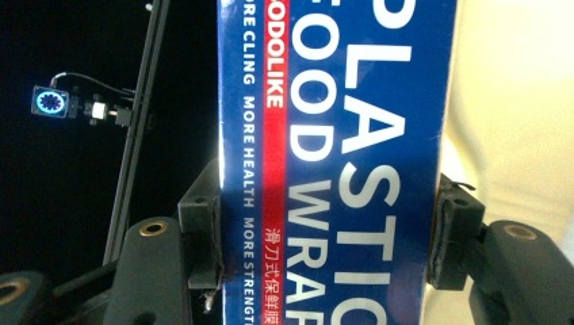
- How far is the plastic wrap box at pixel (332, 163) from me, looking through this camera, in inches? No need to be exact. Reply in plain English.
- Looks like 3 inches.
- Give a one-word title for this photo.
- Gripped
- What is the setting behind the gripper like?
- It is very dark on the left, with a pale yellowish surface on the right.
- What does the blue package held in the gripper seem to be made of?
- Printed cardboard
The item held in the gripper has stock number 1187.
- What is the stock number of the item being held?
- 1187
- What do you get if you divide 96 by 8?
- Dividing 96 by 8 gives 12.
